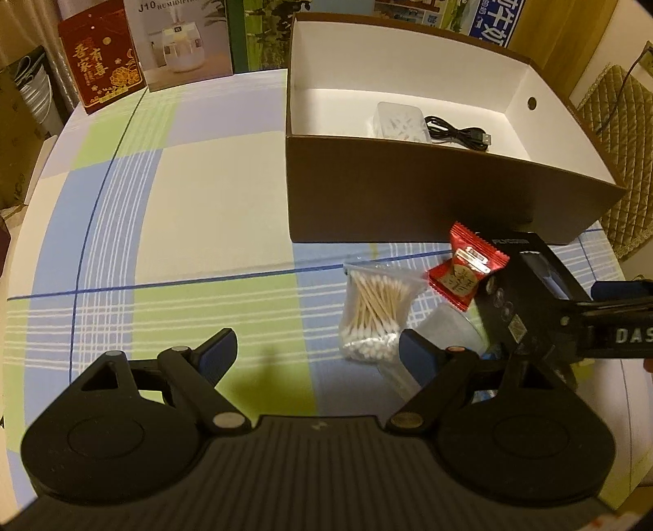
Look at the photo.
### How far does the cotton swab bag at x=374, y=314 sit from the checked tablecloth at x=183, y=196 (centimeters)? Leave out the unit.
21.4

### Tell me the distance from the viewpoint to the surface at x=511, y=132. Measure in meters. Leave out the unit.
0.367

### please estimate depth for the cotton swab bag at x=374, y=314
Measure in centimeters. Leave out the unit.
20.7

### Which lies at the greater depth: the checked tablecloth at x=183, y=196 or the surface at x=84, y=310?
checked tablecloth at x=183, y=196

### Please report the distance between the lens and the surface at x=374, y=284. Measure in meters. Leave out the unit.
0.238

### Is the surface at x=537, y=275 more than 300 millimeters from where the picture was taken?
no

